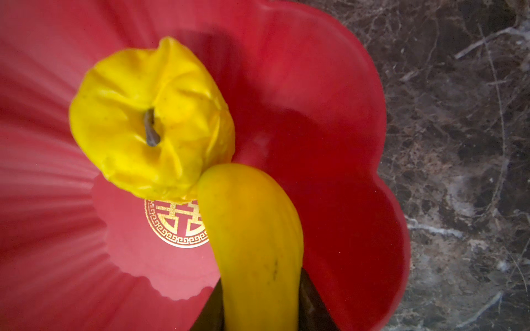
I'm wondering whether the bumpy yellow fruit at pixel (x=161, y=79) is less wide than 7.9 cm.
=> Yes
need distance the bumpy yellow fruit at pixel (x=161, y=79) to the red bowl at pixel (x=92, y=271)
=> 14 cm
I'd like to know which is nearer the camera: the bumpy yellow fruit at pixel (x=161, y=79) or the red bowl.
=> The bumpy yellow fruit
